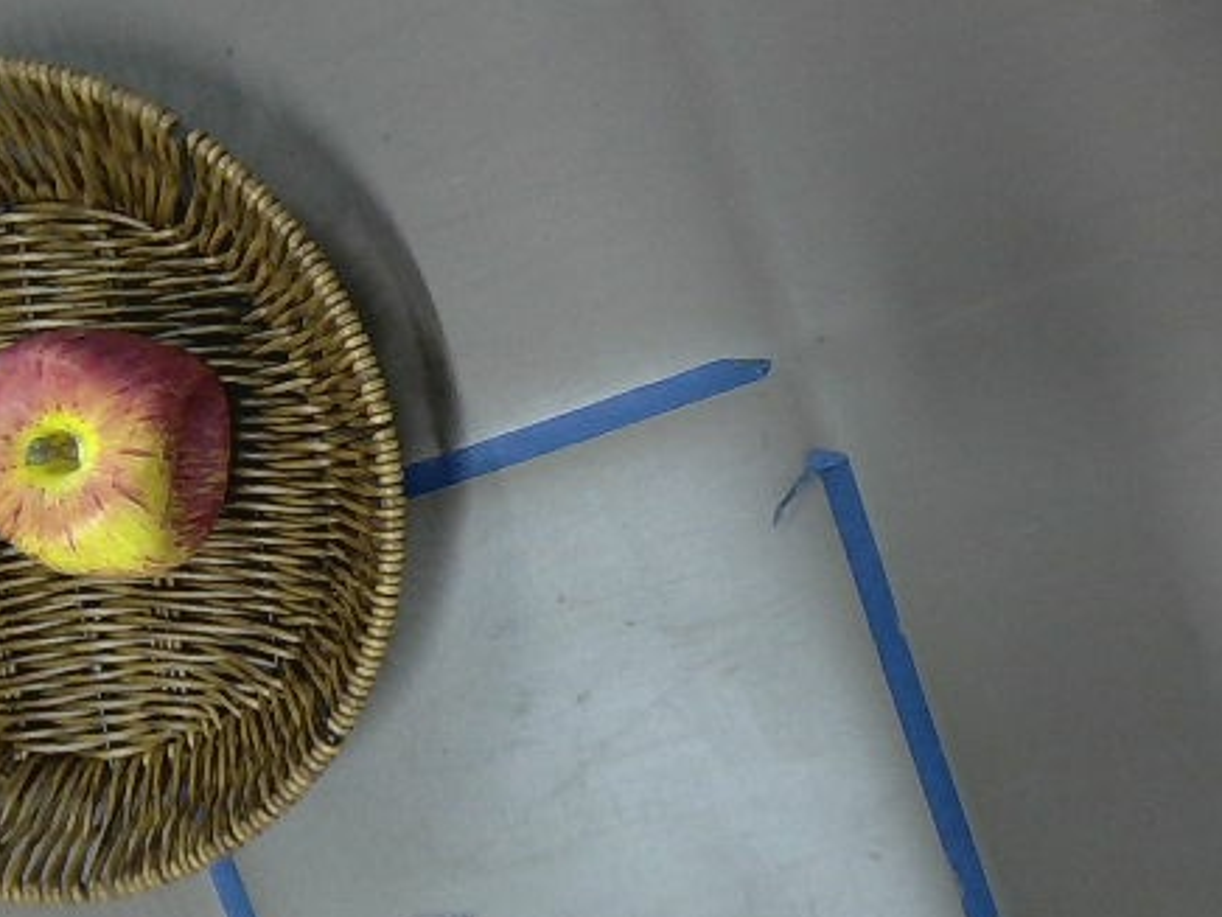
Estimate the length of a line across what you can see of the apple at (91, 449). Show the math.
Physical span ≈ 6.6 cm
Opposite edges: (91, 332), (91, 573)
Apparent span = 573 - 332 = 241 px
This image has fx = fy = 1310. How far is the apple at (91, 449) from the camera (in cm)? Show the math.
Depth = focal length × physical span / apparent span = 1310 × 6.6 / 241 = 35.9 cm
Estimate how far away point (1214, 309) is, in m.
0.385
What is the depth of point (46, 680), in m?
0.424
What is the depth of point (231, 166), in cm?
35.9
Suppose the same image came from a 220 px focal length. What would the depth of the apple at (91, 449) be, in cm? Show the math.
Depth = focal length × physical span / apparent span = 220 × 6.6 / 241 = 6.0 cm
